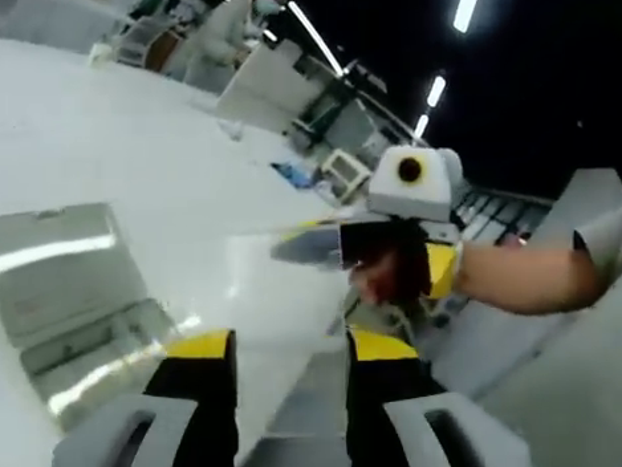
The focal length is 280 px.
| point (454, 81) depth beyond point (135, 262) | 124.3 in |
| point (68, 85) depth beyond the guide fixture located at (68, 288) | 10.1 in |
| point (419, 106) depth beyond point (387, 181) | 181.2 in |
